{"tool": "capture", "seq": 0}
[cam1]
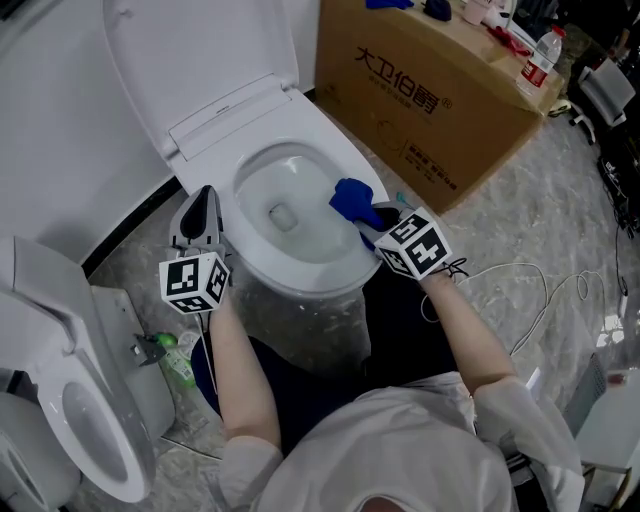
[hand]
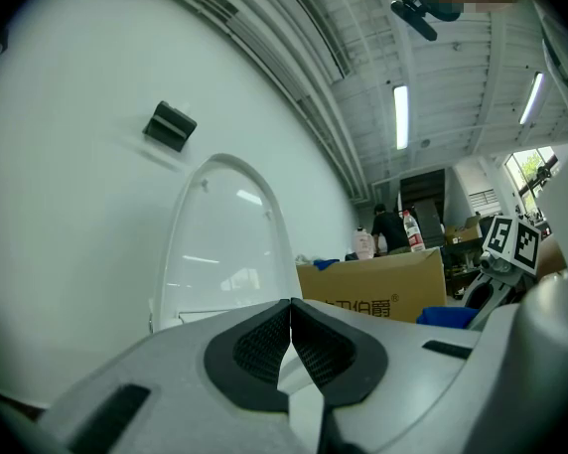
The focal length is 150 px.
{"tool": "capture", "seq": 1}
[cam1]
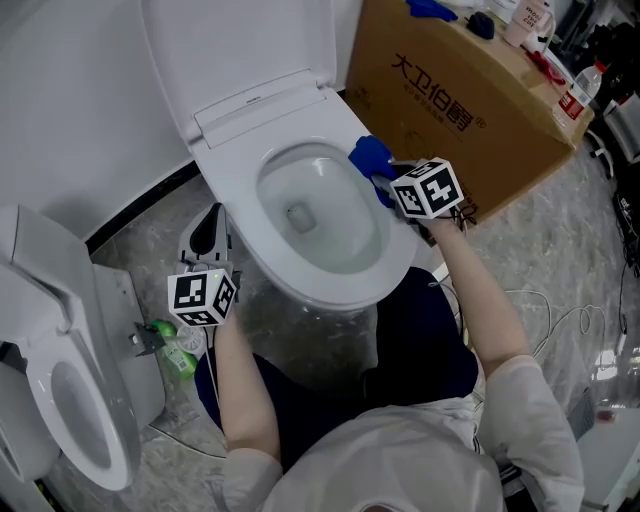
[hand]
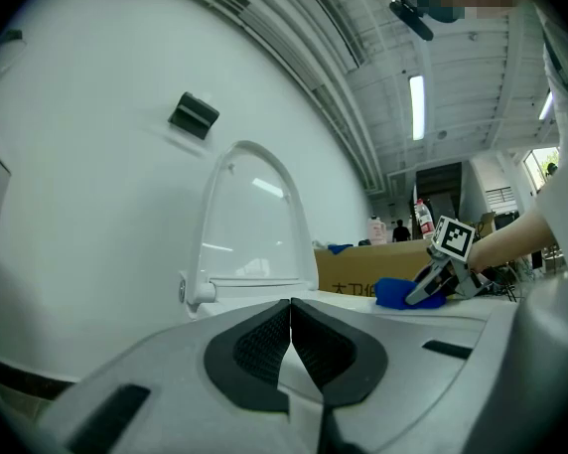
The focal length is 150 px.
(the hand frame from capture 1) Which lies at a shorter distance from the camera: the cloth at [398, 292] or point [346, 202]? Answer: The cloth at [398, 292].
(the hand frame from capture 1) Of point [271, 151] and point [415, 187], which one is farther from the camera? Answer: Point [415, 187].
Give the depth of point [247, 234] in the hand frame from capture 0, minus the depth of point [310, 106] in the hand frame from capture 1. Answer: -111.5 cm.
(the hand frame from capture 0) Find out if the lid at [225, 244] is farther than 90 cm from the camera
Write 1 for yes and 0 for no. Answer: 0
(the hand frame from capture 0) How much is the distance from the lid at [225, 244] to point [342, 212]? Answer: 244.5 cm.
